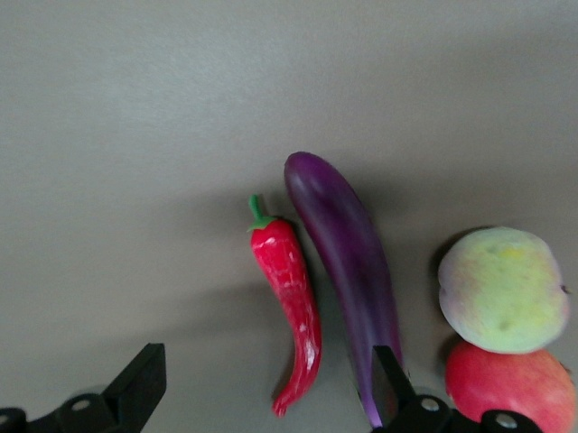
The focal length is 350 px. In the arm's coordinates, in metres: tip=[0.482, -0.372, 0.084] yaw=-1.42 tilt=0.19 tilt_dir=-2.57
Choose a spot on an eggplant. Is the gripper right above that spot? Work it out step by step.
Eggplant: pixel (338, 225)
Where the gripper would land: (267, 283)
Error right in the picture ≈ 0.044 m
Error up in the picture ≈ 0.044 m
Picture right, in the arm's axes = (cos(yaw), sin(yaw)) = (cos(-1.42), sin(-1.42)) = (0.150, -0.989)
Picture up, in the arm's axes = (-sin(yaw), cos(yaw)) = (0.989, 0.150)
Move = error right · picture right + error up · picture up = 0.044 · (0.150, -0.989) + 0.044 · (0.989, 0.150) = (0.050, -0.037) m
New position = tip + move = (0.482, -0.372) + (0.050, -0.037) = (0.532, -0.409) m
Length of the move = √(0.050² + (-0.037)²) = 0.062 m
Lined up (within 0.02 m)? 0.062 ≥ 0.02, so no
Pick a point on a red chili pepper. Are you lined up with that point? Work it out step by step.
Red chili pepper: pixel (275, 247)
Where the gripper would land: (267, 283)
Error right in the picture ≈ 0.007 m
Error up in the picture ≈ 0.025 m
Picture right, in the arm's axes = (cos(yaw), sin(yaw)) = (cos(-1.42), sin(-1.42)) = (0.150, -0.989)
Picture up, in the arm's axes = (-sin(yaw), cos(yaw)) = (0.989, 0.150)
Move = error right · picture right + error up · picture up = 0.007 · (0.150, -0.989) + 0.025 · (0.989, 0.150) = (0.026, -0.003) m
New position = tip + move = (0.482, -0.372) + (0.026, -0.003) = (0.508, -0.375) m
Length of the move = √(0.026² + (-0.003)²) = 0.026 m
Lined up (within 0.02 m)? 0.026 ≥ 0.02, so no
